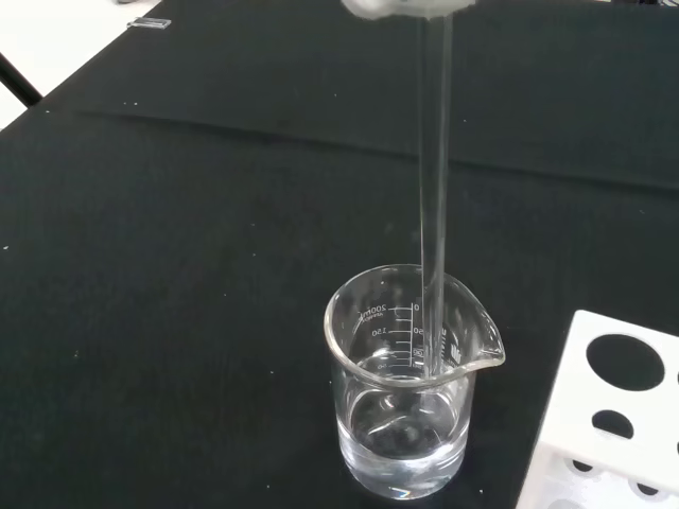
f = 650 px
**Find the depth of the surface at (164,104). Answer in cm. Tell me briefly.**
The surface at (164,104) is at a depth of 60.2cm.

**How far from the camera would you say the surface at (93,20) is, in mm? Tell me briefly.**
Along the camera's viewing axis, the surface at (93,20) is 2556mm out.

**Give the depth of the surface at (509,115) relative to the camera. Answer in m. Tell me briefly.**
The z-distance from the camera to the surface at (509,115) is 0.564m.

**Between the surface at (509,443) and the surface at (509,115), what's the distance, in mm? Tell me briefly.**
The actual distance between the surface at (509,443) and the surface at (509,115) is close to 320mm.

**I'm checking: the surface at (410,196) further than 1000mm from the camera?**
no

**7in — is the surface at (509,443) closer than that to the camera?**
no

